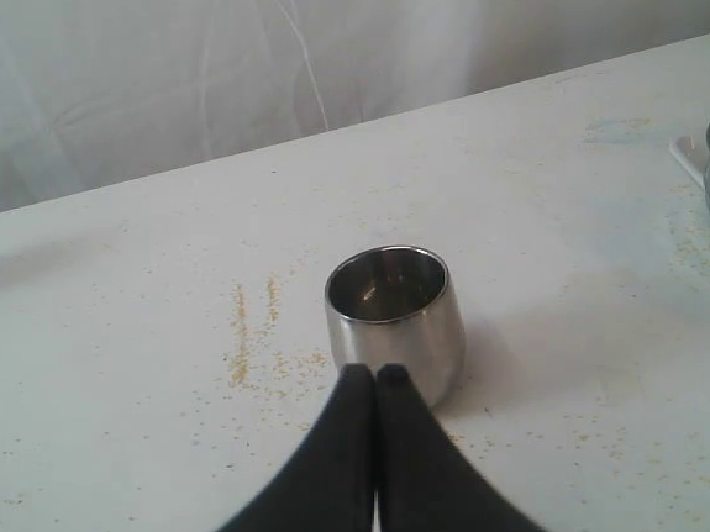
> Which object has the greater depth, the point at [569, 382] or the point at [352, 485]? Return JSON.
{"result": "point at [569, 382]"}
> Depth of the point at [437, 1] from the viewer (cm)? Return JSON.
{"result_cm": 72.9}
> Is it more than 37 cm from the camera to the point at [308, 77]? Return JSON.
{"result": true}
